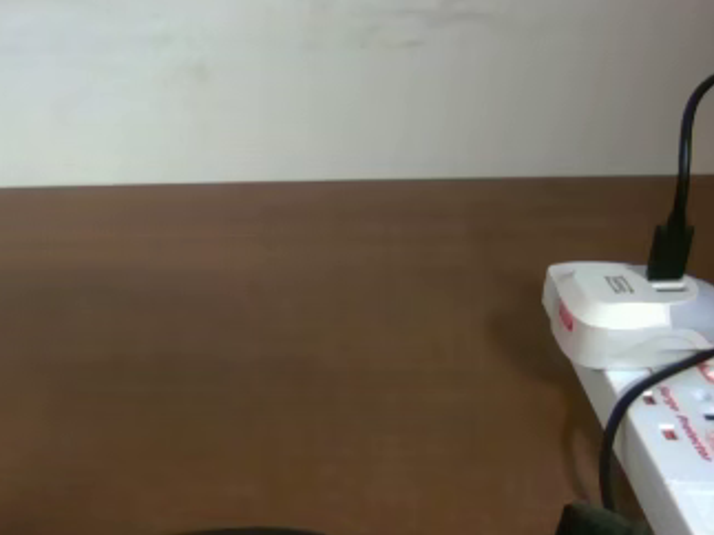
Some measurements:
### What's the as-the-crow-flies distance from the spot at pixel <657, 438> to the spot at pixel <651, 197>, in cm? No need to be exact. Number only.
33

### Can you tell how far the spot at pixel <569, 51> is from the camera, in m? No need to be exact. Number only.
0.60

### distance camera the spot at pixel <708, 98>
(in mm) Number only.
626

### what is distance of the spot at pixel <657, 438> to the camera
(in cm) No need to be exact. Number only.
33

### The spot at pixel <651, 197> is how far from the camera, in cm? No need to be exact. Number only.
62

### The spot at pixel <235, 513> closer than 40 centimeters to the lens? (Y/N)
Y

